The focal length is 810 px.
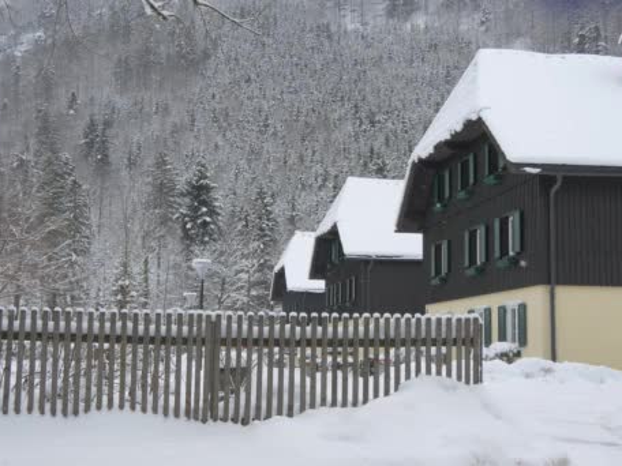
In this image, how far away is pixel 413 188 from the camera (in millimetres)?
30822

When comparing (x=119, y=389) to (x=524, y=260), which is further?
(x=524, y=260)

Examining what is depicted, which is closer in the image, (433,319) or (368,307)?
(433,319)

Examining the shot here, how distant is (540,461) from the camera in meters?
7.83

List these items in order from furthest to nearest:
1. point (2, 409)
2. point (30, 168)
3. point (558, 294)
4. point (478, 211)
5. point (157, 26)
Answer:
point (30, 168) > point (478, 211) > point (558, 294) > point (157, 26) > point (2, 409)

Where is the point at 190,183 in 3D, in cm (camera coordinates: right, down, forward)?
(-1167, -481, 7771)

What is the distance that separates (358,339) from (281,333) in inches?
40.1

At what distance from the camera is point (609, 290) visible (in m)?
20.9

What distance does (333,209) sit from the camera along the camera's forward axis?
4141cm

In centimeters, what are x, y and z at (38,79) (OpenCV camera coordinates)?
(-397, -224, 1165)

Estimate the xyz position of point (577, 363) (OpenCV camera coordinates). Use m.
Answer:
(6.26, 3.06, 19.21)

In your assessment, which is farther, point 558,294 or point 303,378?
point 558,294

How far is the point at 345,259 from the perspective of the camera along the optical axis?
128 ft

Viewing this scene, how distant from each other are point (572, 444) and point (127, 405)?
16.7 ft

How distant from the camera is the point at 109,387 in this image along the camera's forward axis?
903cm

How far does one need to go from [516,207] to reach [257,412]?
1484cm

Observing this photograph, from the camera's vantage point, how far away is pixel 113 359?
9.16 m

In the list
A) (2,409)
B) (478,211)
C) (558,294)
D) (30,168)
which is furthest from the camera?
(30,168)

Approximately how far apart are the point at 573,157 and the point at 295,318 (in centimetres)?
1276

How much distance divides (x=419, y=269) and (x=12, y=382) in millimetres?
28101

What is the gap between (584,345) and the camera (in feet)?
67.6

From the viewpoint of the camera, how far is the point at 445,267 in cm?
2888

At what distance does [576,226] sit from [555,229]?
0.58m
